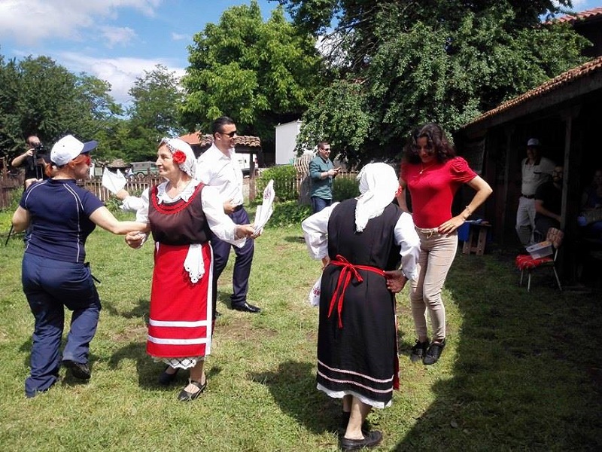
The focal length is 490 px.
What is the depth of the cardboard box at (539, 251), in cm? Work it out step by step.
Opposite edges: (526, 251), (552, 244)
Actual size ~ 33.8 cm
Size in pixels = sqrt((552 - 526)**2 + (251 - 244)**2) = 27 px
Distance from the camera = focal length * actual size / size in pixels = 490 * 33.8 / 27 = 613.4 cm
